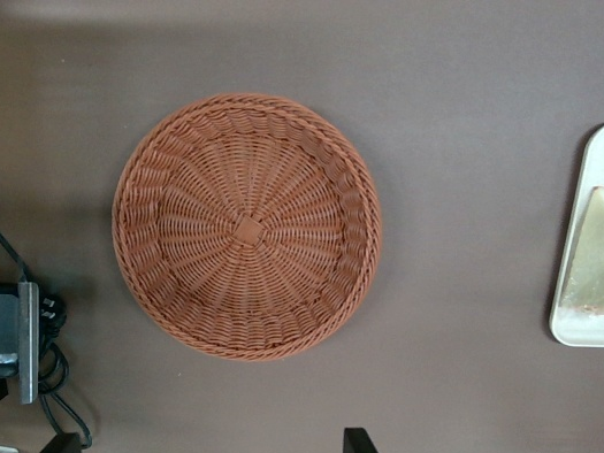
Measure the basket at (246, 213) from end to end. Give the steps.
True span ≈ 28.9 cm
Edge pixels: (113, 227), (380, 227)
Apparent span = 380 - 113 = 267 px
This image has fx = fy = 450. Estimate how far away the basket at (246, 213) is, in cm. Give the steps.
Distance = focal length · true span / apparent span = 450 · 28.9 / 267 = 48.7 cm
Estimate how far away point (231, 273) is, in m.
0.54
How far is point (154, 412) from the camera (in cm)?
61.7
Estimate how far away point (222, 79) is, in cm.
49.1
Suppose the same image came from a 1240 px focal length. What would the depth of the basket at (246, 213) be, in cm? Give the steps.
Distance = focal length · true span / apparent span = 1240 · 28.9 / 267 = 134.2 cm
